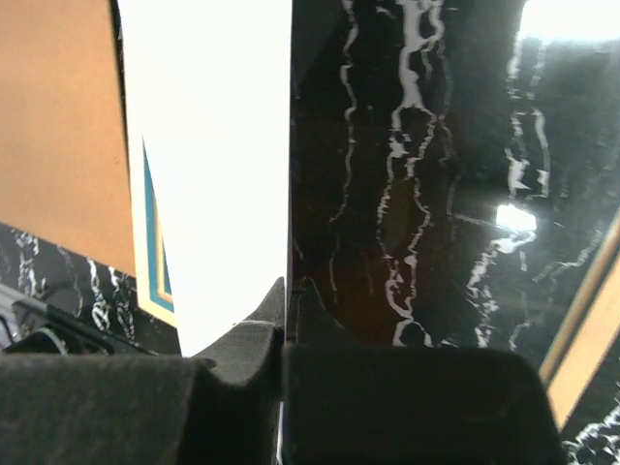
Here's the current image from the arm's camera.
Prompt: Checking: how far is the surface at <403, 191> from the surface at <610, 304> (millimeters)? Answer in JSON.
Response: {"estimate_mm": 123}

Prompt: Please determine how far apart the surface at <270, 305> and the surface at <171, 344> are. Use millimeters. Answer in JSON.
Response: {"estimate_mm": 348}

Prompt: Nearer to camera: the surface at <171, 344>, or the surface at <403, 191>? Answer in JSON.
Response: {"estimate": "surface at <403, 191>"}

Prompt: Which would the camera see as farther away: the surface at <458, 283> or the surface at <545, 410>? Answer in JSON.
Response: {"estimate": "surface at <458, 283>"}

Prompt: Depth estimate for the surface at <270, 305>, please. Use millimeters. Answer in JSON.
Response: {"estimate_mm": 111}

